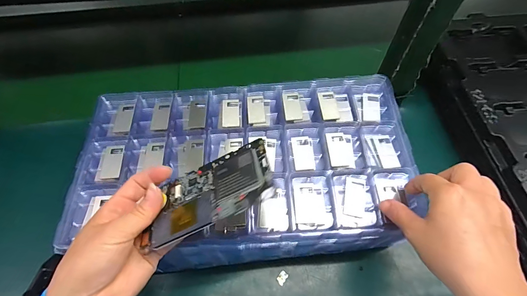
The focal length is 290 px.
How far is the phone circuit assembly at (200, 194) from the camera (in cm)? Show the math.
Edge pixels: (144, 230), (270, 169)
Physical size ≈ 11.8 cm
Apparent size = √((270 − 144)² + (230 − 169)²) = 140 px
Distance from the camera = focal length × physical size ÷ apparent size = 290 × 11.8 ÷ 140 = 24.4 cm
